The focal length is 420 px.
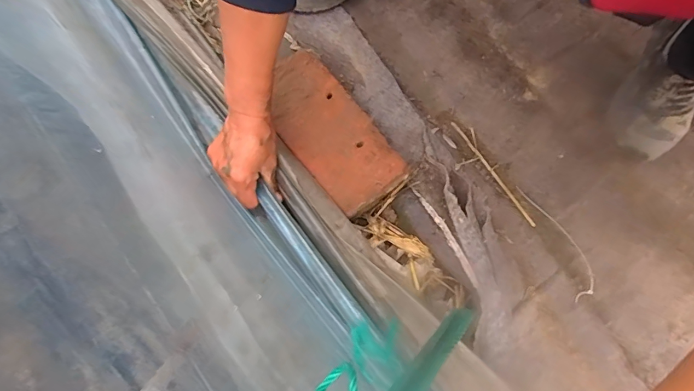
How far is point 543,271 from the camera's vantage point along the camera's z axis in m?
0.54

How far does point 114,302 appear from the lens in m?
0.72

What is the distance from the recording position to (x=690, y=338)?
0.52 metres

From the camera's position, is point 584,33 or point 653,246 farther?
point 584,33

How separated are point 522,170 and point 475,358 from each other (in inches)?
10.94

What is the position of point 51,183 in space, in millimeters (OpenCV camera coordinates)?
(-550, -22, 778)

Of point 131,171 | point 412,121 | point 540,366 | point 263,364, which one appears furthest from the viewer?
point 412,121

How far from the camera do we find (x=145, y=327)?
0.70 meters

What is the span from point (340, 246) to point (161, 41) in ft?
1.21

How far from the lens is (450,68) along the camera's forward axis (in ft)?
2.08

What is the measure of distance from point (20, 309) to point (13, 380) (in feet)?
0.38

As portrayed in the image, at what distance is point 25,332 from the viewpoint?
73.2 centimetres

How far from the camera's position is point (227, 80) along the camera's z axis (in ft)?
1.47

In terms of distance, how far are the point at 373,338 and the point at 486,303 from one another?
0.14 m

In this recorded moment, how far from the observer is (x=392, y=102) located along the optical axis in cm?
61.0

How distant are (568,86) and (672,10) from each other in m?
0.44

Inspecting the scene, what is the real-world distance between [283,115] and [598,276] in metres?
0.47

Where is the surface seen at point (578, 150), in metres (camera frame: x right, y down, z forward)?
(0.329, -0.064, 0.593)

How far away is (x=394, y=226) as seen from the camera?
547mm

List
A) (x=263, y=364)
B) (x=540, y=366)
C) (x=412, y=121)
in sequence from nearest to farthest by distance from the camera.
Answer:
1. (x=263, y=364)
2. (x=540, y=366)
3. (x=412, y=121)

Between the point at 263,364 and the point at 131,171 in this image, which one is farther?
the point at 131,171

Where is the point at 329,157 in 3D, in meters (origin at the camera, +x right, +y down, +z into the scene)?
(-0.022, -0.049, 0.541)
